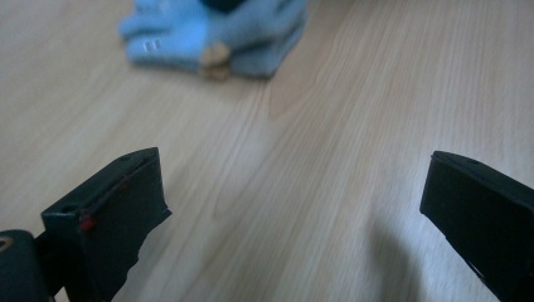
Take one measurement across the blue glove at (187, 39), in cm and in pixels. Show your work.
True size ≈ 12.6 cm
Edge pixels: (122, 39), (299, 39)
Apparent size = 299 - 122 = 177 px
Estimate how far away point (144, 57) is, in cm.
17.6
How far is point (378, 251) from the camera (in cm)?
10.6
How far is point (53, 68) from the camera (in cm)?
19.0
